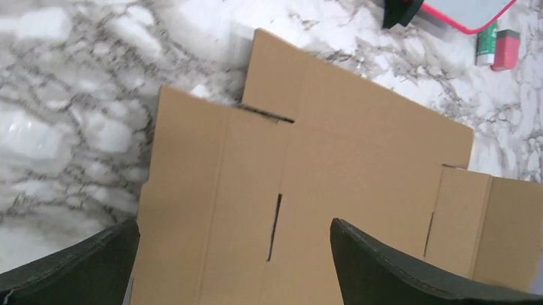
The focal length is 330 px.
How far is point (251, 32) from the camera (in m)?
0.257
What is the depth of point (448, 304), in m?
0.063
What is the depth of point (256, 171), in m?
0.269
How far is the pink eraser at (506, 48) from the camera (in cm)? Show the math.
Real size ≈ 5.3 cm
Edges: (503, 69), (510, 30)
Size in the image = sqrt((510 - 503)^2 + (69 - 30)^2) = 40 px
Distance = focal length * real size / size in the image = 330 * 5.3 / 40 = 43.7 cm
